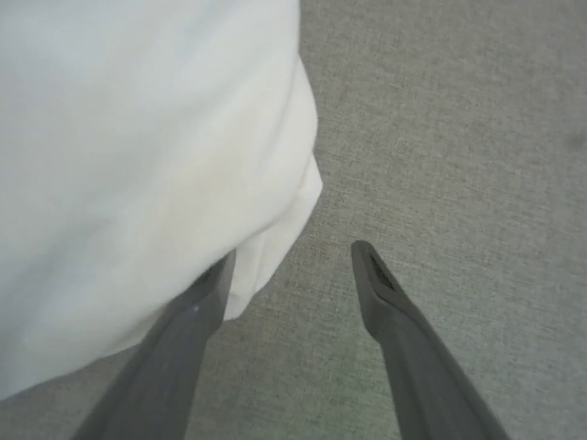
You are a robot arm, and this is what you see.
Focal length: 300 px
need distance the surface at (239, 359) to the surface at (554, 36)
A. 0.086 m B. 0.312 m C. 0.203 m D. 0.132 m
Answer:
C
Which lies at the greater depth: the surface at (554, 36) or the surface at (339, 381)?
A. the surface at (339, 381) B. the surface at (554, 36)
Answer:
B
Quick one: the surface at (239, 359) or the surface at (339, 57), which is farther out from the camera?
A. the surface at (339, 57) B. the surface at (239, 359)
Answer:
A
